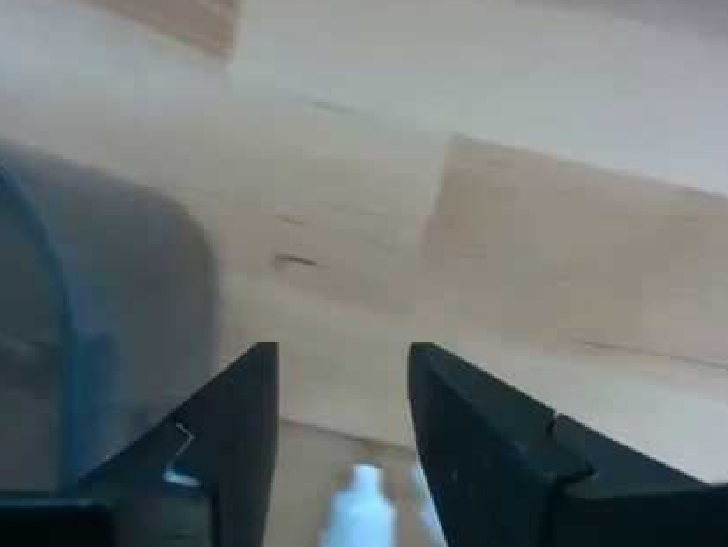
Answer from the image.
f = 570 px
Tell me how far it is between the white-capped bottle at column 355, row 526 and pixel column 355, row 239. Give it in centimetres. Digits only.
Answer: 6.8
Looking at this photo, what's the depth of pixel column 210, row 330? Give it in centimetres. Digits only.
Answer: 13.7
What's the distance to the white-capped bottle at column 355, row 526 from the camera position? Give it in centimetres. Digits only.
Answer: 13.6
